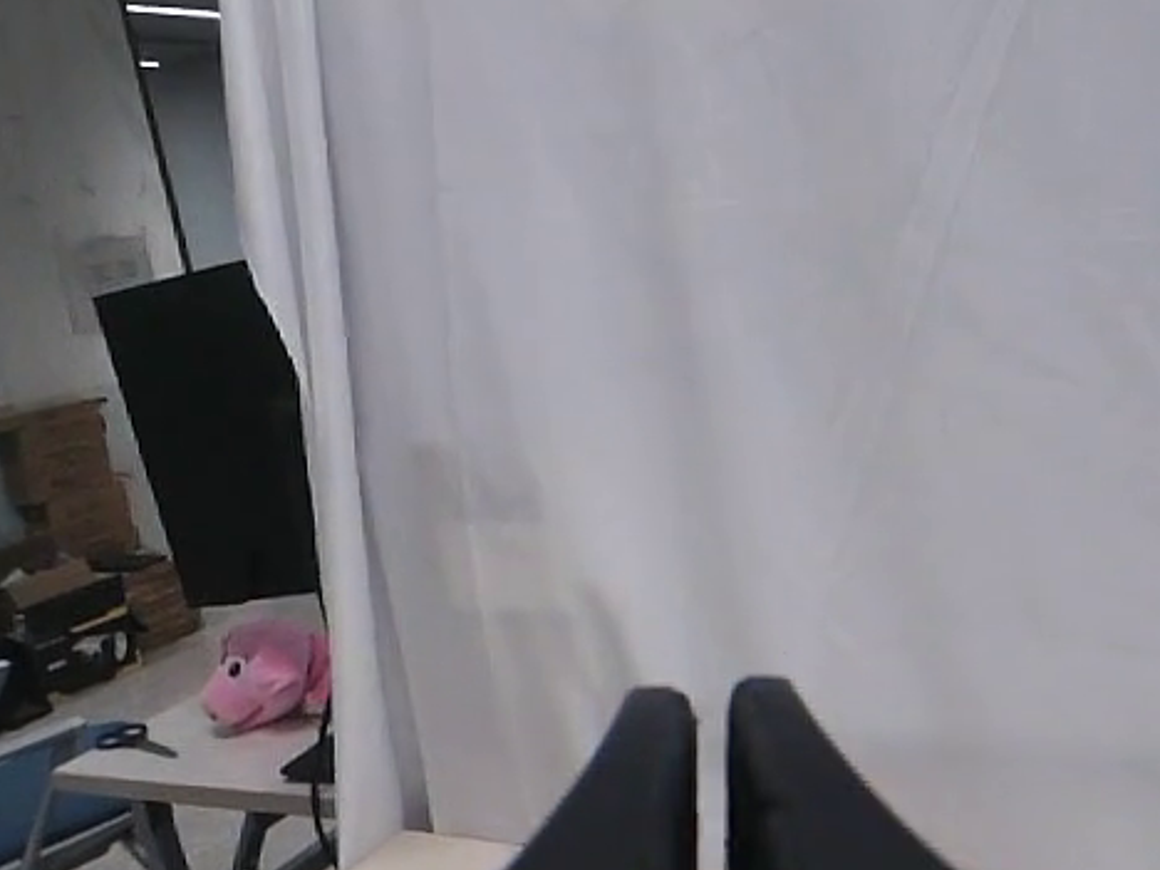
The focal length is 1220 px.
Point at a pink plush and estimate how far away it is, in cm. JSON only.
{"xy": [268, 672], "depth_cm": 142.9}
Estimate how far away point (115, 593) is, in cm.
450.0
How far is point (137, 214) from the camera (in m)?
4.67
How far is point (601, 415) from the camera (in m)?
0.91
